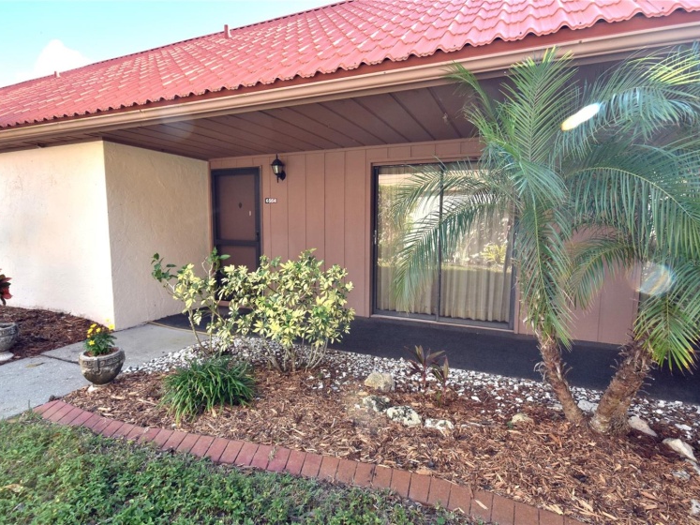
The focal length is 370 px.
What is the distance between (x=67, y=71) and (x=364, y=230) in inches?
294

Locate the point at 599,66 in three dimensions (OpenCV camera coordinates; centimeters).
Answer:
(173, -136, 256)

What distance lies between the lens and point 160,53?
6.11 m

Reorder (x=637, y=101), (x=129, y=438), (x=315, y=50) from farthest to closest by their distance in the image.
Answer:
(x=315, y=50) > (x=129, y=438) > (x=637, y=101)

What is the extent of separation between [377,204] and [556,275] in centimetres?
353

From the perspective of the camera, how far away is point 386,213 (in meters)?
5.19

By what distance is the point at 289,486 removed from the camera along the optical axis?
6.20ft

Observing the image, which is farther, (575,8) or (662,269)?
(575,8)

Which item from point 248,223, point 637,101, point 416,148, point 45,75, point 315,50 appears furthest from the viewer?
point 45,75

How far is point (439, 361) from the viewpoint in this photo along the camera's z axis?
3.72m

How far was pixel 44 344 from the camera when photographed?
418 cm

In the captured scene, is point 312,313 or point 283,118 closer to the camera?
point 312,313

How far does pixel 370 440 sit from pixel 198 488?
3.21 ft

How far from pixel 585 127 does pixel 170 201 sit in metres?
5.32

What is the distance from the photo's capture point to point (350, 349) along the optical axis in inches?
161

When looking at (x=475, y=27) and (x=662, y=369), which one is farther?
(x=662, y=369)

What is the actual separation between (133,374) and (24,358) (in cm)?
151

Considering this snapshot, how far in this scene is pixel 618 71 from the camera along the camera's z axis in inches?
75.1

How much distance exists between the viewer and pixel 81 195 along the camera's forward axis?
4.77 meters

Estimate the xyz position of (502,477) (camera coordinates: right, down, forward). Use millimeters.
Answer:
(786, 1109, 1899)

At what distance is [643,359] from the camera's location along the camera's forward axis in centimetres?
208

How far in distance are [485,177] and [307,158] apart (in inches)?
150

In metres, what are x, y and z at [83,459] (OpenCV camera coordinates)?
(-1.51, 1.12, 2.06)
